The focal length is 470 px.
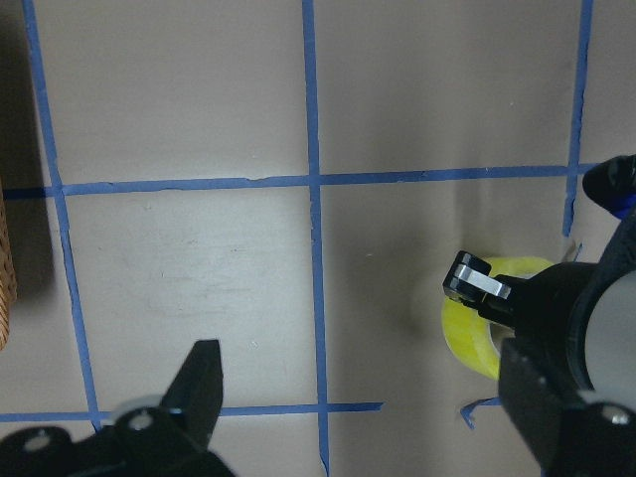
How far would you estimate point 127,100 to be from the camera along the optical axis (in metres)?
0.412

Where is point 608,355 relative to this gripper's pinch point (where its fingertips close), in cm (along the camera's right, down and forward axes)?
(11.4, 1.4, 4.7)

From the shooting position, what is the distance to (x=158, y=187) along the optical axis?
429 millimetres

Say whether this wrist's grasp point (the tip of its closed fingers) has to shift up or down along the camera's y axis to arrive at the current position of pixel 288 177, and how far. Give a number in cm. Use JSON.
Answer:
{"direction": "up", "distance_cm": 9.3}

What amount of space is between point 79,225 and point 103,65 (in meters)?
0.148

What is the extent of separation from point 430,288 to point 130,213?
29.5 centimetres

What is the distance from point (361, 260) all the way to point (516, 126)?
0.186 metres

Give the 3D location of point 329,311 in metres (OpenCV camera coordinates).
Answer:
(0.003, 0.074, 0.458)

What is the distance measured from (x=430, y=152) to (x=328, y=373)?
240 millimetres

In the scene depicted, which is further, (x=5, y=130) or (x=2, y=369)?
(x=2, y=369)

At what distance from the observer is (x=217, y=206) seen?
1.423ft

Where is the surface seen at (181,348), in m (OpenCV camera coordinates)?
(-0.145, 0.112, 0.466)

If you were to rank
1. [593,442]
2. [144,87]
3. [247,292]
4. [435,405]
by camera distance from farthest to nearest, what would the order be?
[435,405], [247,292], [144,87], [593,442]

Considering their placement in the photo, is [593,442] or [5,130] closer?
[593,442]

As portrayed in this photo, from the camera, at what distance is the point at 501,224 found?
1.438ft

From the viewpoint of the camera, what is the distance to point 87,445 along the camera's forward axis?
0.099 m

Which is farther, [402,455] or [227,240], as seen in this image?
[402,455]

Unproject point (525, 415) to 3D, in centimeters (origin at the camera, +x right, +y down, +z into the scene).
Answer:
(5.4, 4.9, 12.6)

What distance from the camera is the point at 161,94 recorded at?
0.411 metres

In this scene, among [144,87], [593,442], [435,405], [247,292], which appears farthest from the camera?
[435,405]

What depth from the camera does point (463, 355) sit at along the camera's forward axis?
411 millimetres

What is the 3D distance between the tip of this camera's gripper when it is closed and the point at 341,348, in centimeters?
31.7

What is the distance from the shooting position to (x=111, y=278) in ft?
1.474

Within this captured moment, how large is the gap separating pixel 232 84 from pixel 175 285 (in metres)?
0.197

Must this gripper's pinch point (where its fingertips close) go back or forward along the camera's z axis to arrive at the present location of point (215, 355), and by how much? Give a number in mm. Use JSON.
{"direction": "back", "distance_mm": 24}

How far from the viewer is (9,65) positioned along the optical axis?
0.404 meters

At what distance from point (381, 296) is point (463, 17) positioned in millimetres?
261
